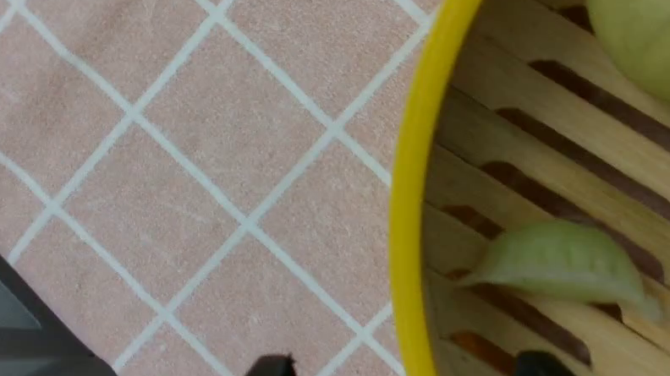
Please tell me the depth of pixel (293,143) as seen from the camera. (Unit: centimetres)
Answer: It's roughly 23.7 centimetres from the lens.
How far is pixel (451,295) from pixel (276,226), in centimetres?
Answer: Close to 6.1 centimetres.
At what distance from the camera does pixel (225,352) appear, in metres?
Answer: 0.254 metres or so.
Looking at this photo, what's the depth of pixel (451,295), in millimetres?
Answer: The camera is 216 millimetres from pixel (451,295).
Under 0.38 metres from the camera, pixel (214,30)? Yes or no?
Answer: yes
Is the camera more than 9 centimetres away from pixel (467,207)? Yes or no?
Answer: yes
